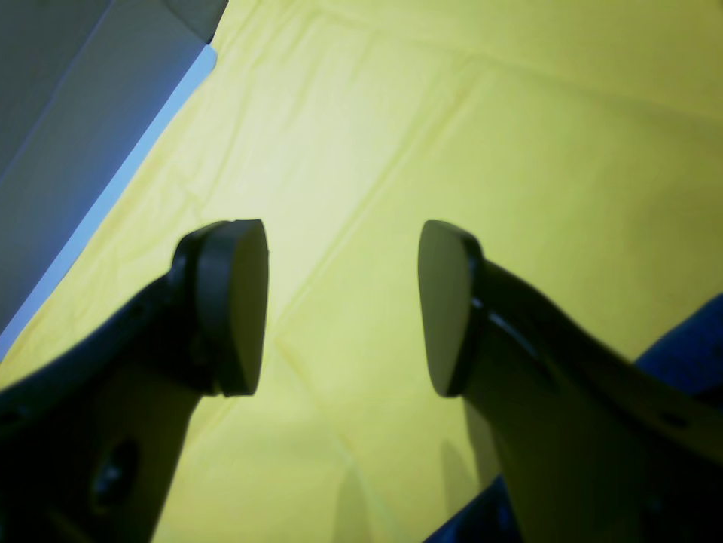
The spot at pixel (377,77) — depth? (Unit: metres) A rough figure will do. The estimated depth of the spot at pixel (377,77) from the camera is 0.30 m.
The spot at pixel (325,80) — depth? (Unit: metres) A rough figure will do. The estimated depth of the spot at pixel (325,80) from the camera is 0.34 m.
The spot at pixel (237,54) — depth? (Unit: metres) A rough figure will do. The estimated depth of the spot at pixel (237,54) from the camera is 0.45 m.
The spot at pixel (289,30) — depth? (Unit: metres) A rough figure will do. The estimated depth of the spot at pixel (289,30) from the camera is 0.40 m.
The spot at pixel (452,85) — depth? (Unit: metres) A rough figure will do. The estimated depth of the spot at pixel (452,85) from the camera is 0.26 m.
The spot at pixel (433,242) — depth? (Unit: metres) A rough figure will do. The estimated depth of the spot at pixel (433,242) from the camera is 0.11 m.
